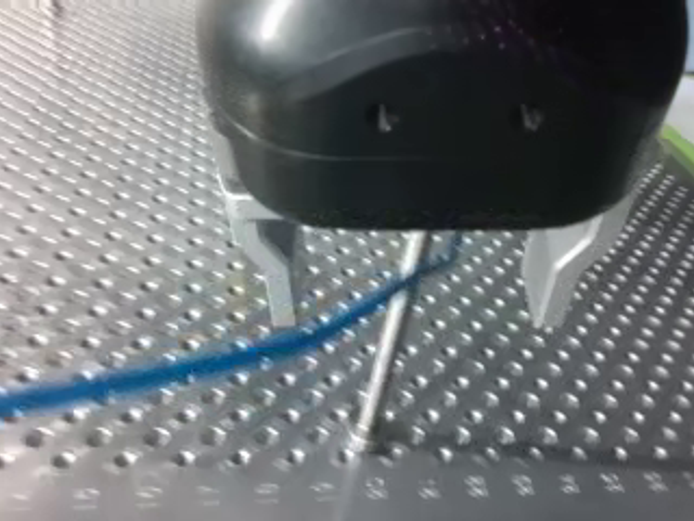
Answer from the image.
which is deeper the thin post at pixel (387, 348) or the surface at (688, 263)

The surface at (688, 263)

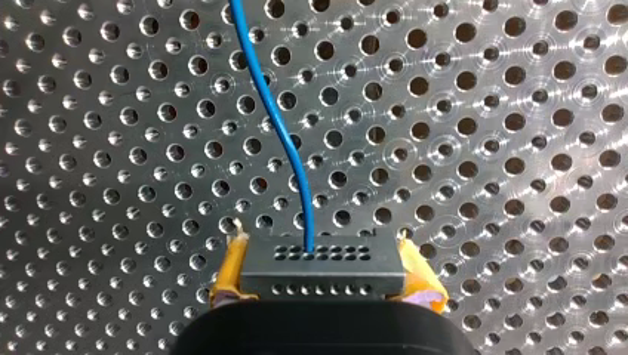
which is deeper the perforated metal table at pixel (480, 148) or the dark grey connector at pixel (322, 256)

The perforated metal table

